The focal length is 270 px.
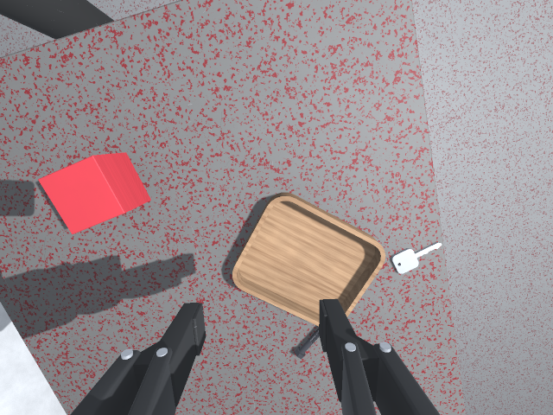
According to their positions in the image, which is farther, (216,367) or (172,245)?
(216,367)

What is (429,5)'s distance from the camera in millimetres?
1013

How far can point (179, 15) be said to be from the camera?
10.53 inches

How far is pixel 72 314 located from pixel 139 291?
0.095m

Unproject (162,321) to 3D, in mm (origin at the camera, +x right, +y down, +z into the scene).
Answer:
(-148, 147, 351)

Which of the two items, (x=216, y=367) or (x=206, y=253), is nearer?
(x=206, y=253)

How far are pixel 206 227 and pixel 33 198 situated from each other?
198 millimetres

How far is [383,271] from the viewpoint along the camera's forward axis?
0.336 meters

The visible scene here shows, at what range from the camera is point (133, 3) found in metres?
1.006

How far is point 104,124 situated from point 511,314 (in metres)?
1.811

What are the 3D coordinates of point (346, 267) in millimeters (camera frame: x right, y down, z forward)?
(86, 73, 331)

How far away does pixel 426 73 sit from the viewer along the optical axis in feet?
3.511

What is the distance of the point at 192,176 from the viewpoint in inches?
12.05

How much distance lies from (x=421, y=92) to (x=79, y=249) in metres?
0.426

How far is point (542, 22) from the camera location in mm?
1029

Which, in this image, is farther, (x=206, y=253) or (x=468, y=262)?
(x=468, y=262)

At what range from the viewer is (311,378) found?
375 mm
